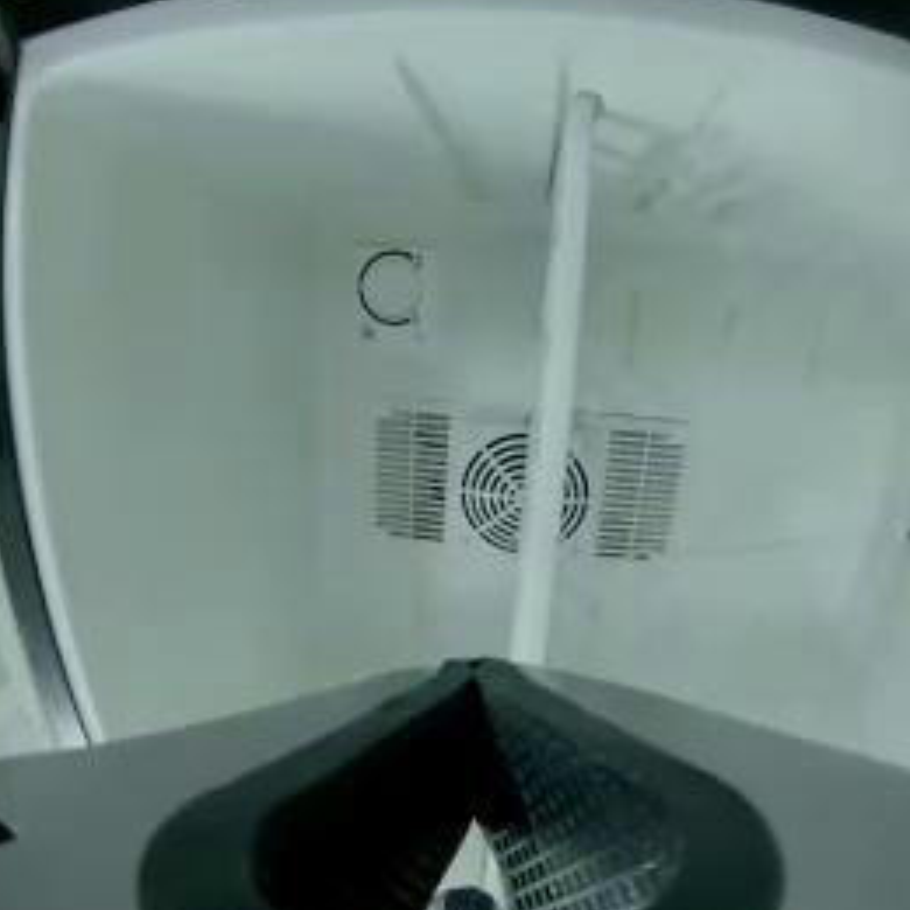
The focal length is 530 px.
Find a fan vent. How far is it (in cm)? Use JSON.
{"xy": [414, 435], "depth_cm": 33.1}
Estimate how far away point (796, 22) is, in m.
0.086
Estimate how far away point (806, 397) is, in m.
0.301
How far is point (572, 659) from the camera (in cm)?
35.5
